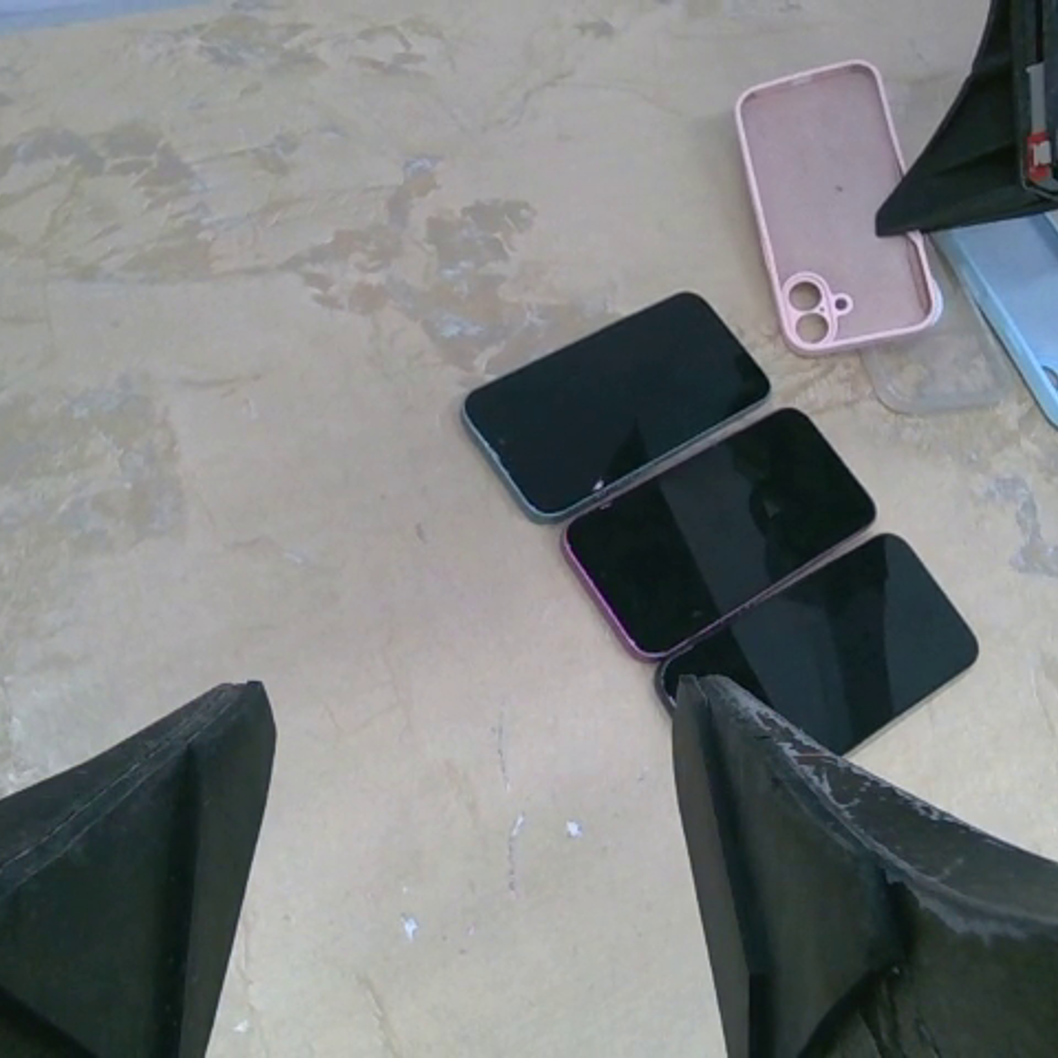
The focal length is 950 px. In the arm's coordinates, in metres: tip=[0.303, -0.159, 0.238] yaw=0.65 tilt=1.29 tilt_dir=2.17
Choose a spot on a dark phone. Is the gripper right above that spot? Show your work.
Dark phone: pixel (605, 406)
Spot straight below the gripper: (404, 873)
Error right in the image ≈ 0.079 m
Error up in the image ≈ 0.203 m
Image right, in the arm's axes = (cos(yaw), sin(yaw)) = (cos(0.65), sin(0.65)) = (0.796, 0.605)
Image up, in the arm's axes = (-sin(yaw), cos(yaw)) = (-0.605, 0.796)
Move = error right × image right + error up × image up = 0.079 × (0.796, 0.605) + 0.203 × (-0.605, 0.796) = (-0.060, 0.209) m
Target = tip + move = (0.303, -0.159) + (-0.060, 0.209) = (0.243, 0.050) m
Distance to move = √((-0.060)² + 0.209²) = 0.217 m
Lined up (within 0.02 m)? 0.217 ≥ 0.02, so no
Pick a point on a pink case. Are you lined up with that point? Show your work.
Pink case: pixel (851, 276)
Spot straight below the gripper: (404, 873)
Error right in the image ≈ 0.208 m
Error up in the image ≈ 0.287 m
Image right, in the arm's axes = (cos(yaw), sin(yaw)) = (cos(0.65), sin(0.65)) = (0.796, 0.605)
Image up, in the arm's axes = (-sin(yaw), cos(yaw)) = (-0.605, 0.796)
Move = error right × image right + error up × image up = 0.208 × (0.796, 0.605) + 0.287 × (-0.605, 0.796) = (-0.008, 0.354) m
Target = tip + move = (0.303, -0.159) + (-0.008, 0.354) = (0.295, 0.195) m
Distance to move = √((-0.008)² + 0.354²) = 0.354 m
Lined up (within 0.02 m)? 0.354 ≥ 0.02, so no
